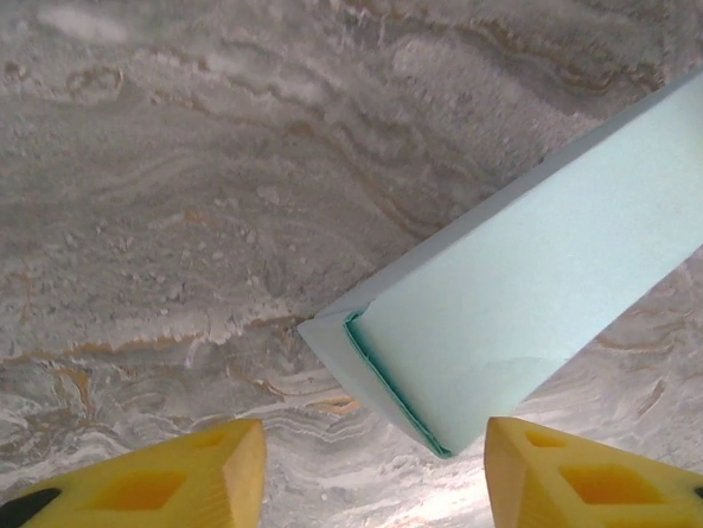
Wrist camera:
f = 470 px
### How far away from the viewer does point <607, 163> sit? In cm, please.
12.3 centimeters

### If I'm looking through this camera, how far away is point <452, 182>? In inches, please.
9.0 inches

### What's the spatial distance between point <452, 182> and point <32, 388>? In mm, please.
198 millimeters

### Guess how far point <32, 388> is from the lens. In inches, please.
7.1 inches

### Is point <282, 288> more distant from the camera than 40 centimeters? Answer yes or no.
No

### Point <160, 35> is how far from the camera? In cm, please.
20.6 centimeters

